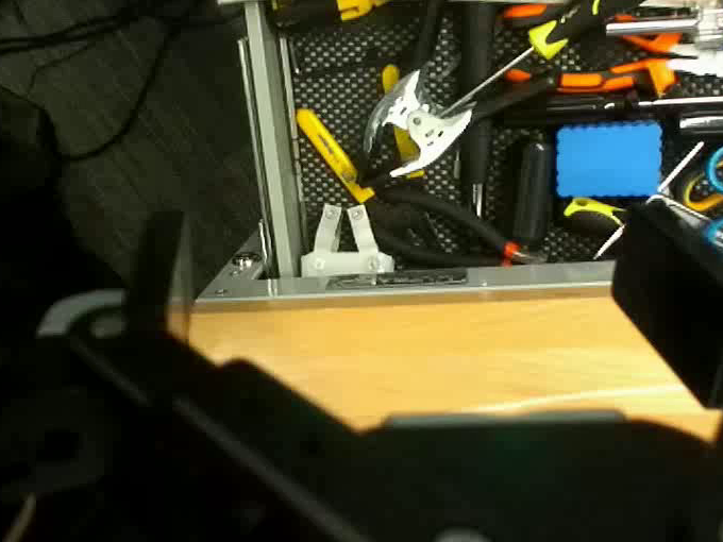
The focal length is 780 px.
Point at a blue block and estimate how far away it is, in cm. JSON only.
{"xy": [609, 159], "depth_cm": 49.6}
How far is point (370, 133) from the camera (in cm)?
51.2
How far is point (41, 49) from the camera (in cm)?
149.4
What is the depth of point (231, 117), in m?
1.441
